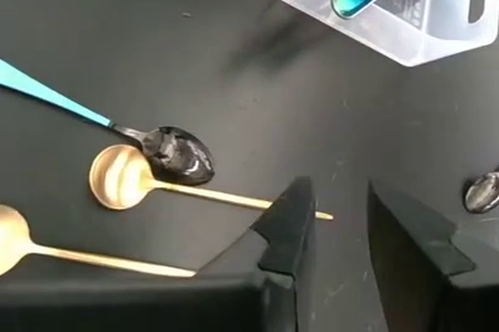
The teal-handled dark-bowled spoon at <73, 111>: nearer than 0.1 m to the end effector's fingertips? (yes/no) no
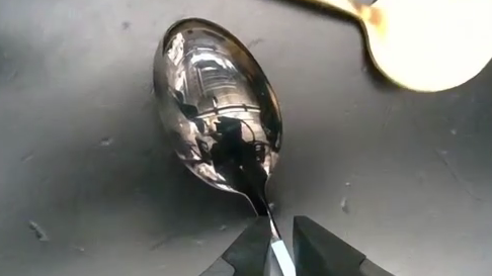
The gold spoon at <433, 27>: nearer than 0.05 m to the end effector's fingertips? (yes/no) no
